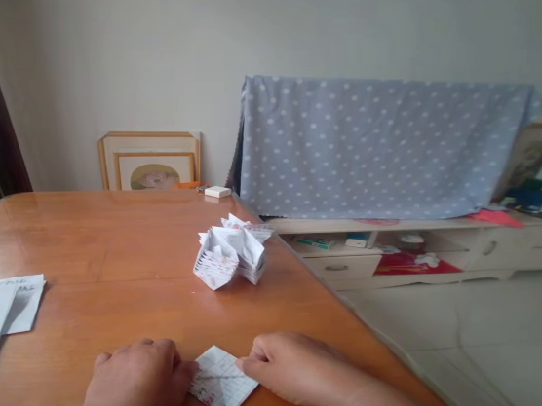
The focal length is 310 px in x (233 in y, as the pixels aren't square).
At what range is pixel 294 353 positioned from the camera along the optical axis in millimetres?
281

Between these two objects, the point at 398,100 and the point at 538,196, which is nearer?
the point at 398,100

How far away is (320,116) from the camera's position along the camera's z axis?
4.887 ft

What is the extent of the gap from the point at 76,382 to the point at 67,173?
144.4 centimetres

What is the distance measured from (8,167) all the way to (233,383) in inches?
55.21

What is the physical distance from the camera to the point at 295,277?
0.58 metres

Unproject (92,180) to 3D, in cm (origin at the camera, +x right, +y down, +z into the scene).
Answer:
(-88.6, -15.9, 143.5)

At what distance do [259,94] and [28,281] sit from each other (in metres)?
1.21

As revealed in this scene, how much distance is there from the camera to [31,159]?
1.30 m

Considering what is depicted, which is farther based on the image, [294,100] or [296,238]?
[296,238]

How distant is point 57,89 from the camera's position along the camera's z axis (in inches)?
52.55

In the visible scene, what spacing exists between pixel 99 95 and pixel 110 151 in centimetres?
32.0

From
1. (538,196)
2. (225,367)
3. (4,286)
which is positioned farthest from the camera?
(538,196)

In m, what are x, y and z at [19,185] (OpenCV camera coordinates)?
(-1.120, -0.120, 1.211)

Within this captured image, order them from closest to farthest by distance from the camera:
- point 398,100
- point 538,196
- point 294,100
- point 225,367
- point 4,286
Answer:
point 225,367
point 4,286
point 294,100
point 398,100
point 538,196

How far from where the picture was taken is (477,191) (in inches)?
78.54

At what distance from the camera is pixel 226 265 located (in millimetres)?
465

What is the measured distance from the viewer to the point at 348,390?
24.3cm

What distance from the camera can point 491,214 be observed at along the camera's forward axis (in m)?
1.98

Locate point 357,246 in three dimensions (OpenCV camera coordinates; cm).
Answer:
(44.7, 32.1, 181.5)

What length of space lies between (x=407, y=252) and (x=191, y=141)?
1.63 meters

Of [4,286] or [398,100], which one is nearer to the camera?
[4,286]

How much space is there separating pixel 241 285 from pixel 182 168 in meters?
1.17
